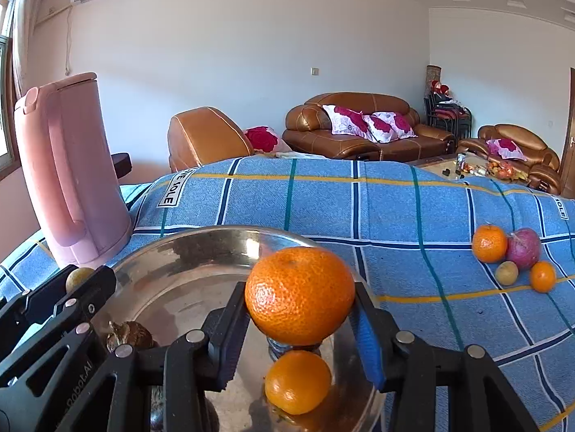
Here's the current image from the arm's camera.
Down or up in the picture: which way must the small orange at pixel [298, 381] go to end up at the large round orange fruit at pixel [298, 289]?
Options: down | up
up

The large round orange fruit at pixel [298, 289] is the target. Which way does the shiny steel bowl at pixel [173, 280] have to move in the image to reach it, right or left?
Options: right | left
right

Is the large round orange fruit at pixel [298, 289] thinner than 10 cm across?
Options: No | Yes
Yes

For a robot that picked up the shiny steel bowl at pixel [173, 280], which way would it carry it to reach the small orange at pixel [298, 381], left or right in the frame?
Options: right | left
right

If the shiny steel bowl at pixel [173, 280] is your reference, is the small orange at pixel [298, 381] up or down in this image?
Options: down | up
down

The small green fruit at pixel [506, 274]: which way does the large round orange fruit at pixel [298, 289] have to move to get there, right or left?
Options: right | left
right

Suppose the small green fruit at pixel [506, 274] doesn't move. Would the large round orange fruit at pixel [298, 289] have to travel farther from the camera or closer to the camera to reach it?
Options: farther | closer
farther

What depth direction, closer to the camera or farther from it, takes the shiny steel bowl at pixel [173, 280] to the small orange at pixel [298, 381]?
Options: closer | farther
closer

